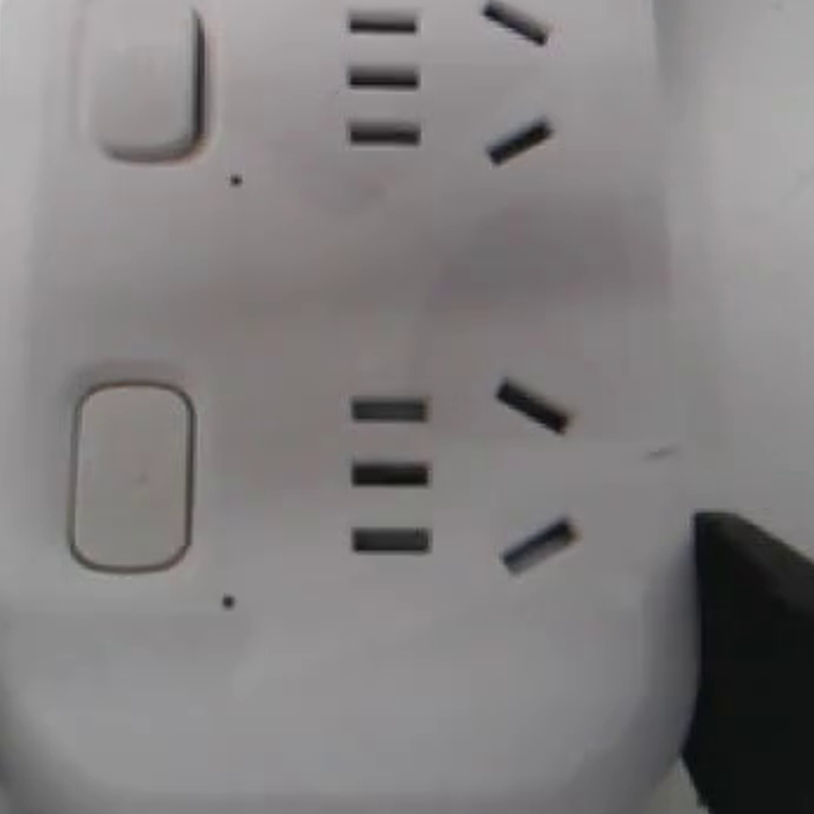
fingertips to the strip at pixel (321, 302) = 38 millimeters
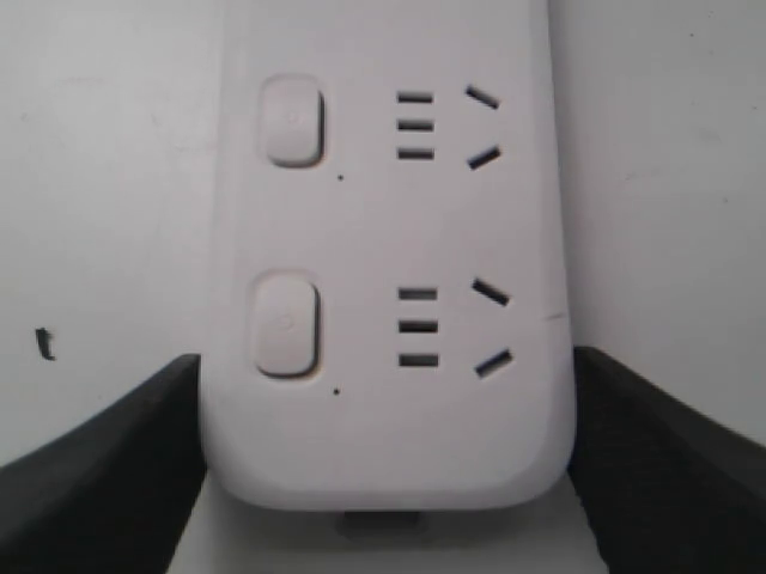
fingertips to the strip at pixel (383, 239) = 38 millimeters
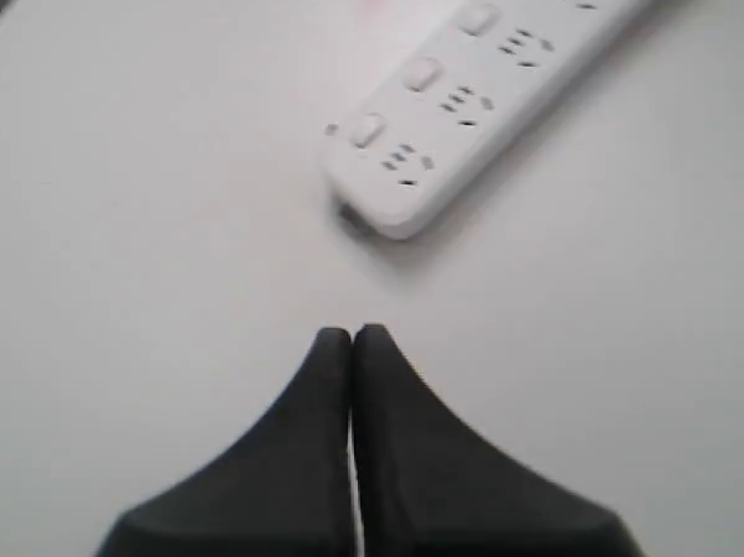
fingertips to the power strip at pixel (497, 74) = 228 millimeters
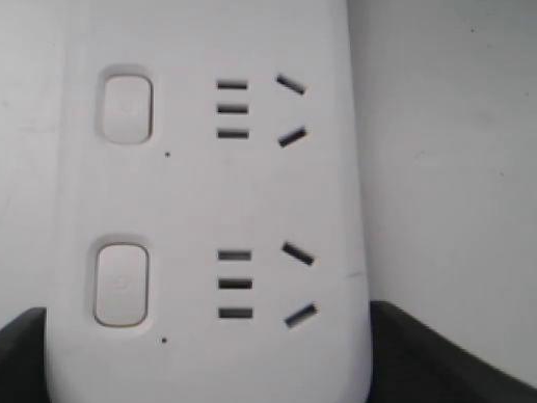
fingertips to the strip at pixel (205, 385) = 19 millimeters
